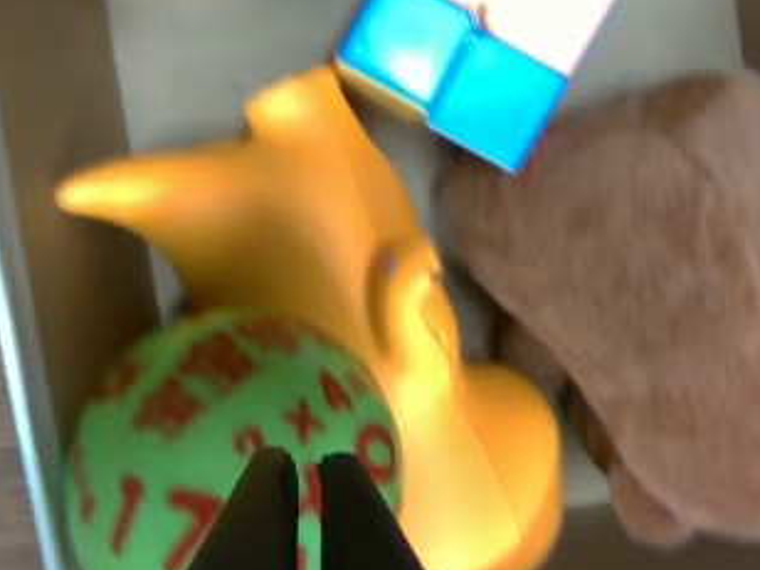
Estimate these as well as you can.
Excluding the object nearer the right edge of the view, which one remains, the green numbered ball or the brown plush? The green numbered ball
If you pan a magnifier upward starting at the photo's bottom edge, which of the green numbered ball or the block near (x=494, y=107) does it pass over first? The green numbered ball
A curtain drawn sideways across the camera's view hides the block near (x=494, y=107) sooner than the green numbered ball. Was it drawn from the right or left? Right
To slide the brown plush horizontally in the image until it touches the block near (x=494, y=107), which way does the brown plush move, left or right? Left
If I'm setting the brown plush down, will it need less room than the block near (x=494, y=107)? No
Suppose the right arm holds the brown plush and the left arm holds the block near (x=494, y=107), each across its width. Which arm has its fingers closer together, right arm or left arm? Left arm
